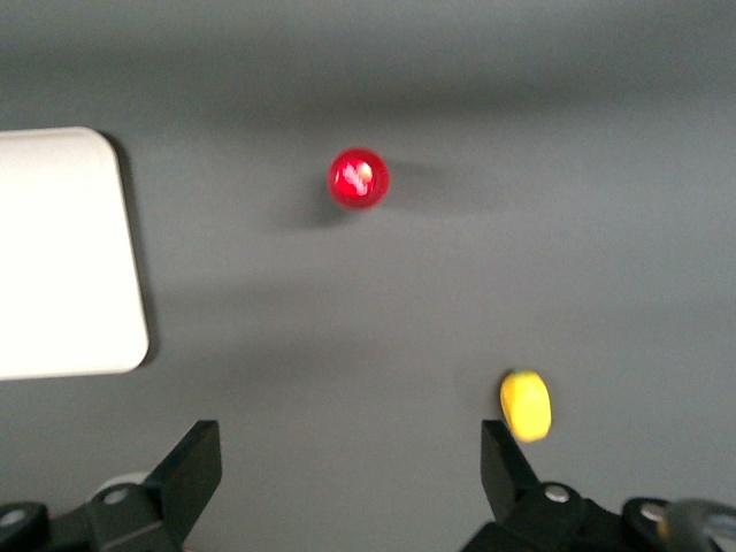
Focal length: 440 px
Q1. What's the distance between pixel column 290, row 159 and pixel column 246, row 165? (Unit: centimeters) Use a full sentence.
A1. Pixel column 290, row 159 and pixel column 246, row 165 are 4.6cm apart.

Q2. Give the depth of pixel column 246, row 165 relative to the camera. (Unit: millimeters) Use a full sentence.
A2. From where the picture was taken, pixel column 246, row 165 is about 460mm away.

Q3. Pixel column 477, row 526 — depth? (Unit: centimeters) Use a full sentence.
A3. The distance between the lens and pixel column 477, row 526 is 55.2cm.

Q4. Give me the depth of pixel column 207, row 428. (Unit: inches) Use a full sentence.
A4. Along the camera's viewing axis, pixel column 207, row 428 is 5.3in out.

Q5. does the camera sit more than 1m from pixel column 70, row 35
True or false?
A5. false

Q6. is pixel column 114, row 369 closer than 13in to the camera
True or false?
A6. false

